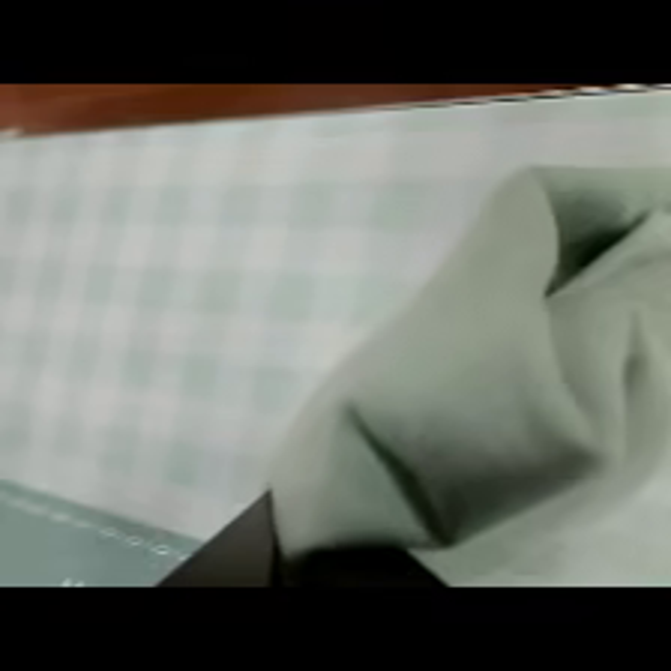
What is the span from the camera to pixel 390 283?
1.766ft

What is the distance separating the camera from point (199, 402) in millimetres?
629

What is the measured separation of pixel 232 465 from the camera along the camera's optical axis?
23.71 inches

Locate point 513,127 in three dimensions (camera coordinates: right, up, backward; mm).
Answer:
(161, 178, -499)

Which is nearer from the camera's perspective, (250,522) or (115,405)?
(250,522)

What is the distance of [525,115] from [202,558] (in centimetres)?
45.8

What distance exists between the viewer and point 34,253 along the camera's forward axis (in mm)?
775

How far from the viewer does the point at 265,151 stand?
0.616 meters

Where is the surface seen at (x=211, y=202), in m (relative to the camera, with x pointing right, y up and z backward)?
(-0.075, 0.161, -0.645)

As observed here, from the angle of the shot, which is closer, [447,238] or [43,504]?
[447,238]

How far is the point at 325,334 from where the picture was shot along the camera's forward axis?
56.6 centimetres

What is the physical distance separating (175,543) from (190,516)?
3.0cm

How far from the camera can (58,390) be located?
73.1cm

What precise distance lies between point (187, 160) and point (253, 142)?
0.080 m

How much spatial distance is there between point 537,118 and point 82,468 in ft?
1.716

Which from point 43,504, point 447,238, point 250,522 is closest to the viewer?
point 250,522

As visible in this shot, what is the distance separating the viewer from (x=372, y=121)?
560 millimetres

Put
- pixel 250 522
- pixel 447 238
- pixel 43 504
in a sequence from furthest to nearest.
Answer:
pixel 43 504 → pixel 447 238 → pixel 250 522

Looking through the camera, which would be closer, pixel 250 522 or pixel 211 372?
pixel 250 522

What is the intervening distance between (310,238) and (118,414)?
26.4 cm

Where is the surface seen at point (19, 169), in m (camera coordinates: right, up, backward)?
(-0.319, 0.239, -0.807)

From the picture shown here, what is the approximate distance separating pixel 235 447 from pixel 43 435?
255 millimetres

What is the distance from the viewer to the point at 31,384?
0.755 metres
